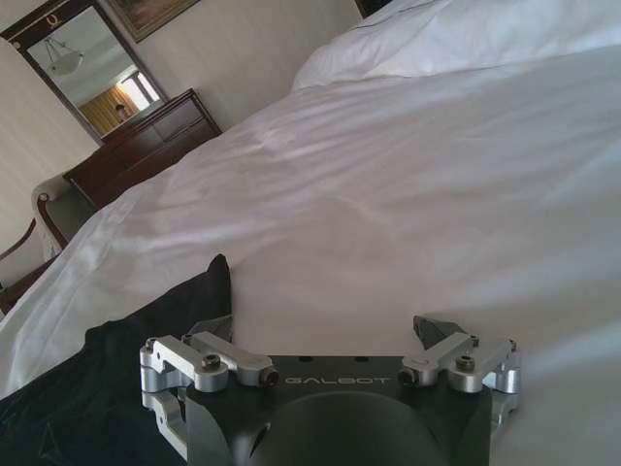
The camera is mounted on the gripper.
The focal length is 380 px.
Of the pair the spot at pixel (26,80) and the shirt near (127,340), the one farther out is the spot at pixel (26,80).
In this image, the depth of the spot at pixel (236,183) is roughly 65.0 centimetres.
The camera is separated from the spot at pixel (246,126) by 123.7 centimetres.
Depth-wise, of the spot at pixel (230,147) and the spot at pixel (414,41), the nearer is the spot at pixel (414,41).
Seen from the camera, of the spot at pixel (391,251) and the spot at pixel (299,89) the further one is the spot at pixel (299,89).
The shirt near (127,340) and the spot at pixel (230,147) sit about 73.3 centimetres from each other.
